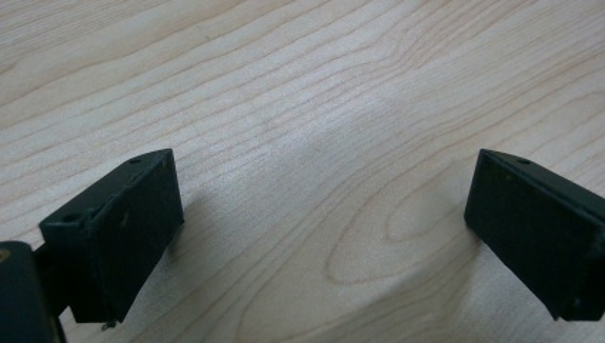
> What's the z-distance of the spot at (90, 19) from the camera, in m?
About 0.127 m.
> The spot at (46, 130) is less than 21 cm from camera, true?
Yes
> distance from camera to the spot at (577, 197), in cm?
I'd estimate 6.1 cm.
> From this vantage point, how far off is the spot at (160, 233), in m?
Close to 0.076 m.
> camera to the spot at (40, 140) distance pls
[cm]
10.4 cm or so.
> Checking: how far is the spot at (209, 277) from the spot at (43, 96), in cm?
Estimated: 9.2 cm.
